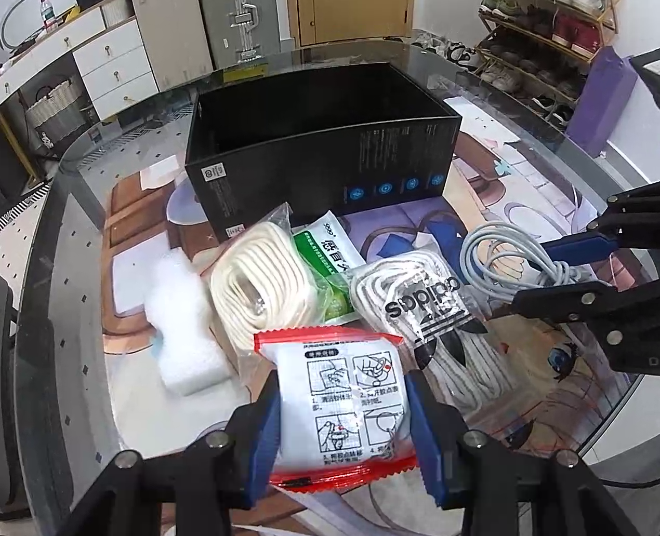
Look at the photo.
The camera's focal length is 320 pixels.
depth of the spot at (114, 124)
approx. 43.2 centimetres
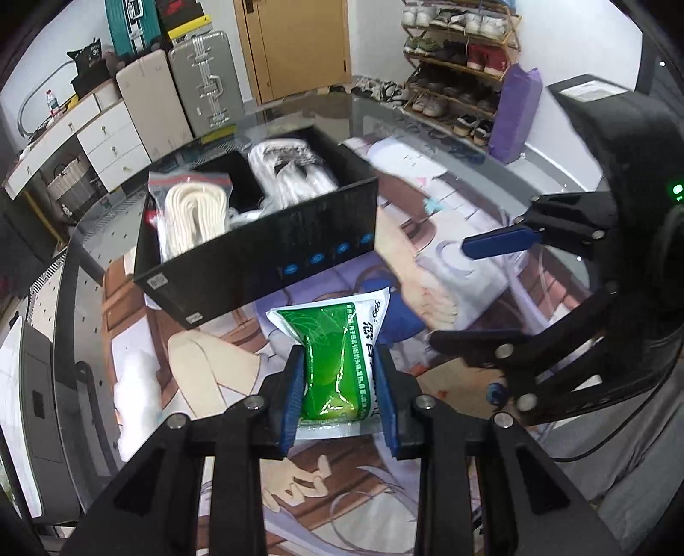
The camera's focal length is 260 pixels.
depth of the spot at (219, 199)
approx. 18.7 centimetres
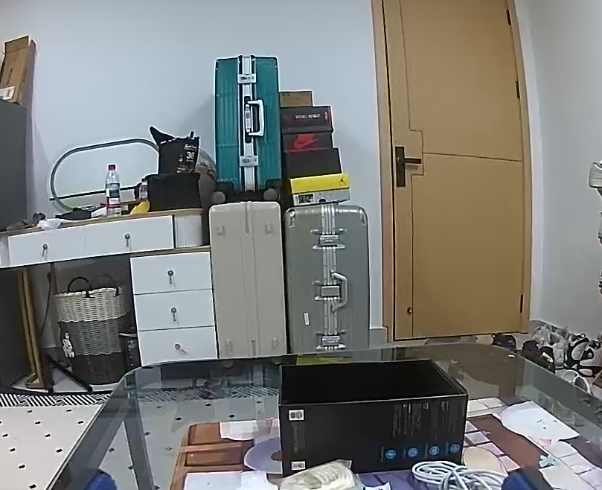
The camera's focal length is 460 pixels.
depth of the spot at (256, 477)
approx. 34.1 centimetres
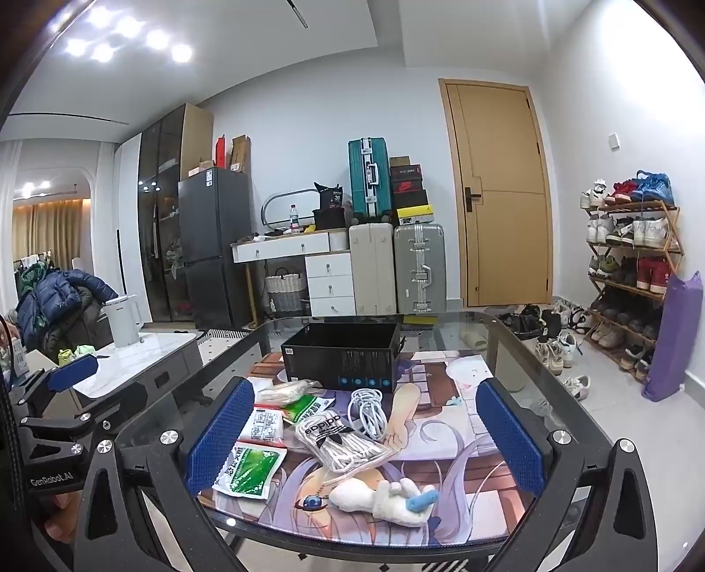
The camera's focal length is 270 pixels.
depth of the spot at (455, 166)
approx. 199.9 centimetres
